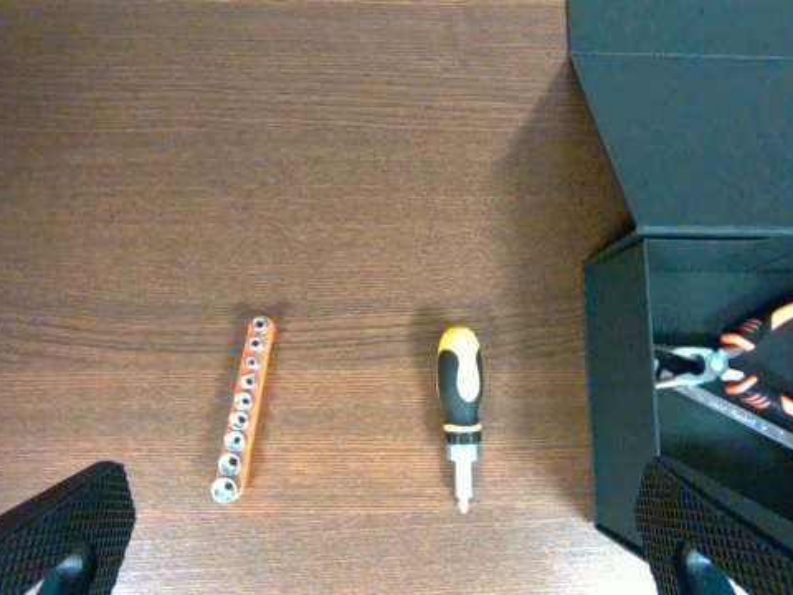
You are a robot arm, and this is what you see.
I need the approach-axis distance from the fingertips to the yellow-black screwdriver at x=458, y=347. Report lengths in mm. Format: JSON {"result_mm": 225}
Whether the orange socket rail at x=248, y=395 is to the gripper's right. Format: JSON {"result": false}
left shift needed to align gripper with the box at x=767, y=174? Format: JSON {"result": false}
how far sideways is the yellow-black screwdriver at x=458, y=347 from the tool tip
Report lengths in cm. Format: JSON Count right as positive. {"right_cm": 4.5}
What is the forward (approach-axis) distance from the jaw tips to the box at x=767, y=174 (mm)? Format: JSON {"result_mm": 267}
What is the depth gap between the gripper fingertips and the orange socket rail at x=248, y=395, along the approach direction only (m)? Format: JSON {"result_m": 0.215}
